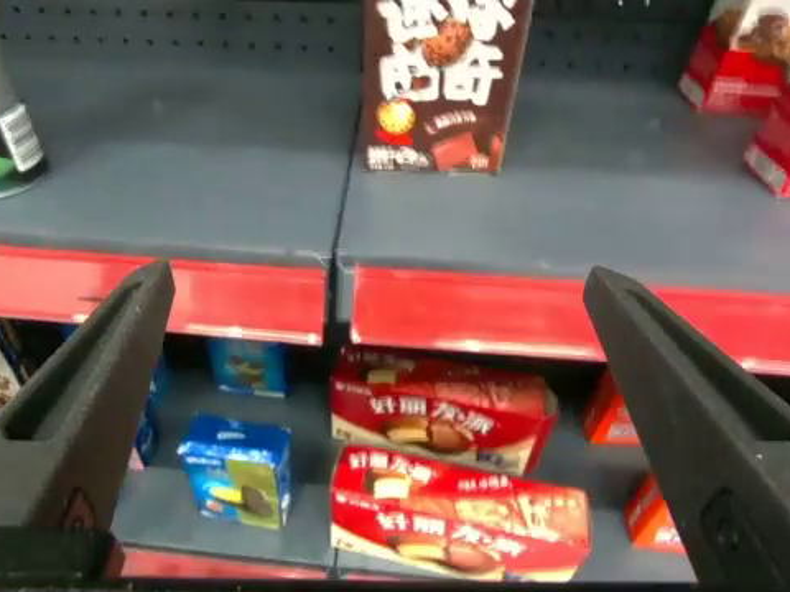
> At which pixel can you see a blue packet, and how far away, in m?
237,469, 0.51 m
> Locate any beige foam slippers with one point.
I don't see the beige foam slippers anywhere in the frame.
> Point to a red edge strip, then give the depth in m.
232,288, 0.29 m
